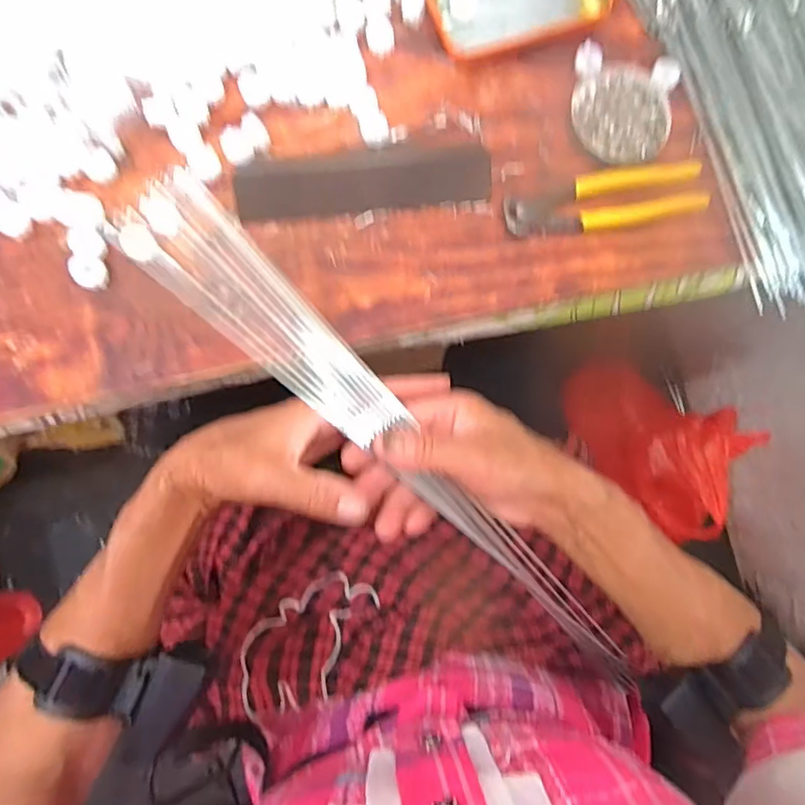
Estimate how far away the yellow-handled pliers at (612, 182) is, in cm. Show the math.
Edge pixels: (503, 222), (708, 197)
True size across the line of sight ~ 16.5 cm
Size in the image = sqrt((708 - 503)**2 + (222 - 197)**2) = 207 px
Focal length ~ 570 px
Distance = focal length * true size / size in the image = 570 * 16.5 / 207 = 45.4 cm
